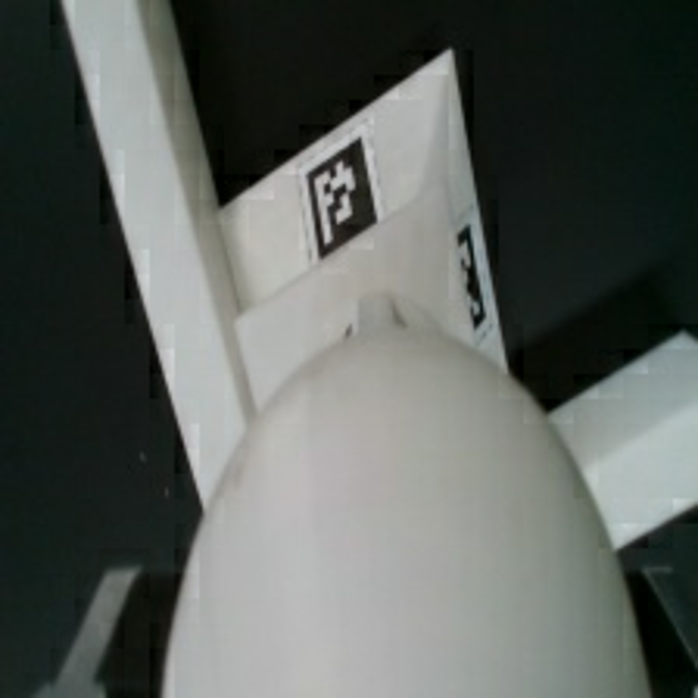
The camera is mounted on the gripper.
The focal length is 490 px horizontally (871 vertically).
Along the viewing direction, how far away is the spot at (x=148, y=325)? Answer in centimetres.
approximately 19.0 cm

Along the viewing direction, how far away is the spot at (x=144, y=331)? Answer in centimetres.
approximately 19.0 cm

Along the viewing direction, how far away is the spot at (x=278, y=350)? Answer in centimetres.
approximately 12.4 cm

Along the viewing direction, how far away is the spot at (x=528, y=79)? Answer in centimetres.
approximately 17.4 cm

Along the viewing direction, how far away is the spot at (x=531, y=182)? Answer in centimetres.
approximately 18.0 cm

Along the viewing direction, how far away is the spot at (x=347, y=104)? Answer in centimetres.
approximately 17.6 cm

